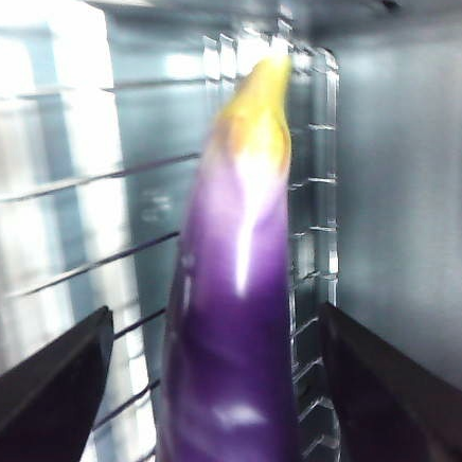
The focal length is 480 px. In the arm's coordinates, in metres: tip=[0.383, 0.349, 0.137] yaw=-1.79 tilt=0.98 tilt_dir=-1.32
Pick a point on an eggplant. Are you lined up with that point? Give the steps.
Eggplant: pixel (238, 303)
Spot straight below the gripper: (7, 283)
Gap right in the image ~ -0.018 m (measured in the arm's xy plane; from this camera angle, the point appears right of the landing spot)
Gap up in the image ~ 0.009 m (measured in the arm's xy plane; from this camera angle, the point appears below the landing spot)
Image right, in the arm's axes = (cos(yaw), sin(yaw)) = (cos(-1.79), sin(-1.79)) = (-0.217, -0.976)
Image up, in the arm's axes = (-sin(yaw), cos(yaw)) = (0.976, -0.217)
Move = gap right * image right + gap up * image up = -0.018 * (-0.217, -0.976) + 0.009 * (0.976, -0.217) = (0.013, 0.016) m
New position = tip + move = (0.383, 0.349) + (0.013, 0.016) = (0.396, 0.365) m
Length of the move = sqrt(0.013**2 + 0.016**2) = 0.021 m
Lined up (within 0.02 m)? 0.021 >= 0.02, so no
